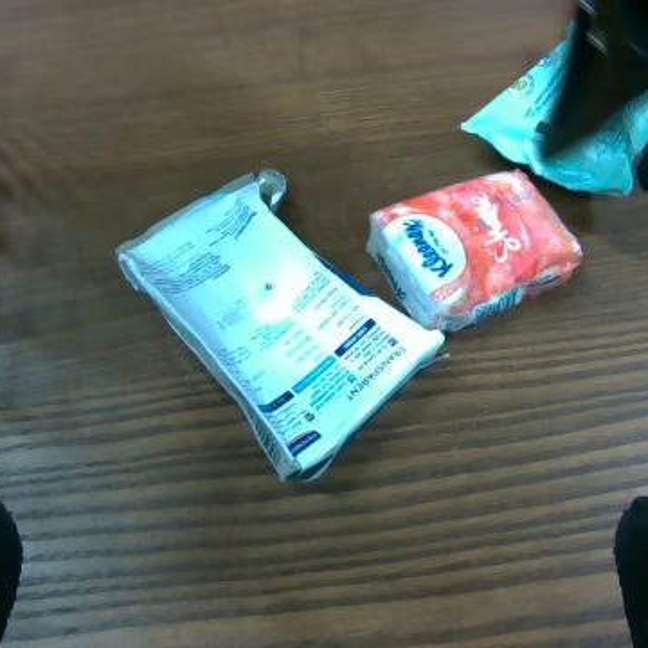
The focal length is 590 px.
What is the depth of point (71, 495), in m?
0.212
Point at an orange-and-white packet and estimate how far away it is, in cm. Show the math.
Pixel: (474, 249)
Edge pixels: (447, 188), (501, 309)
Size in the image = √((501 - 447)² + (309 - 188)²) = 133 px
Real size ≈ 5.5 cm
Distance from the camera = focal length · real size / size in the image = 590 · 5.5 / 133 = 24.4 cm
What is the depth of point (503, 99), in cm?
28.7
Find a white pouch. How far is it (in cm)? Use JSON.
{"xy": [310, 350], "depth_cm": 21.2}
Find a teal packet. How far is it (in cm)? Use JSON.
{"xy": [591, 168], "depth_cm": 26.9}
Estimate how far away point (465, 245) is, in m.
0.229
